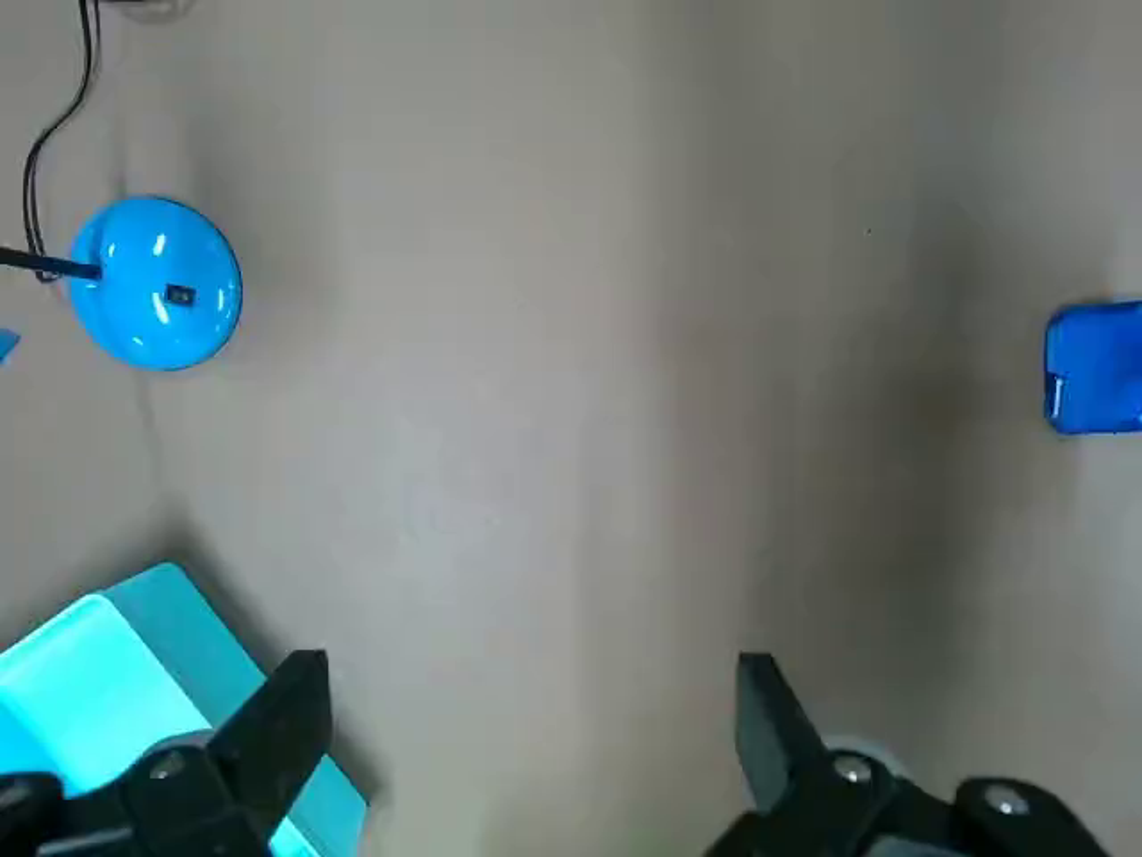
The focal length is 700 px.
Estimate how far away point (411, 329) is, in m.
0.59
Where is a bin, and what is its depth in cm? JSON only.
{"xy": [107, 688], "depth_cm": 63.4}
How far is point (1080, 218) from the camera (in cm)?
57.0
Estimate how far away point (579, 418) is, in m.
0.60
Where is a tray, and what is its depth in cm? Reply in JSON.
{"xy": [1094, 365], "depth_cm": 56.6}
